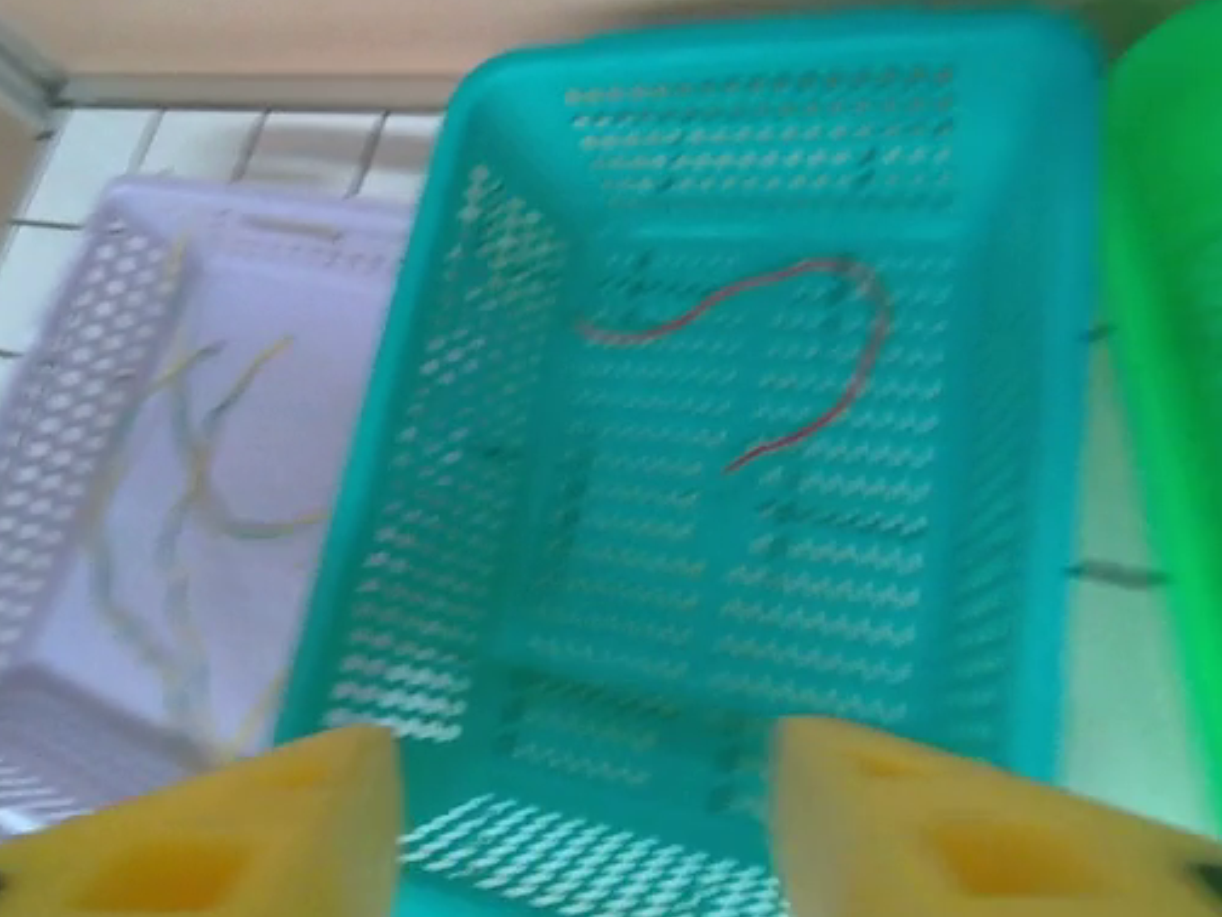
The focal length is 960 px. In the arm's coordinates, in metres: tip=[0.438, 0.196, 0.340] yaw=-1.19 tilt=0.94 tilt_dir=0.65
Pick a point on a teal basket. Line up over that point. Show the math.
Teal basket: pixel (760, 49)
Going straight down, the gripper lands at: (865, 832)
Offset right in the image ≈ 0.008 m (measured in the arm's xy plane; from this camera angle, the point appears left of the landing spot)
Offset up in the image ≈ 0.284 m
Image right, in the arm's axes = (cos(yaw), sin(yaw)) = (cos(-1.19), sin(-1.19)) = (0.372, -0.928)
Image up, in the arm's axes = (-sin(yaw), cos(yaw)) = (0.928, 0.372)
Move = offset right × image right + offset up × image up = 0.008 × (0.372, -0.928) + 0.284 × (0.928, 0.372) = (0.267, 0.098) m
Target = tip + move = (0.438, 0.196) + (0.267, 0.098) = (0.705, 0.294) m
Length of the move = √(0.267² + 0.098²) = 0.284 m
Lined up before the move (within 0.02 m)? 0.284 ≥ 0.02, so no
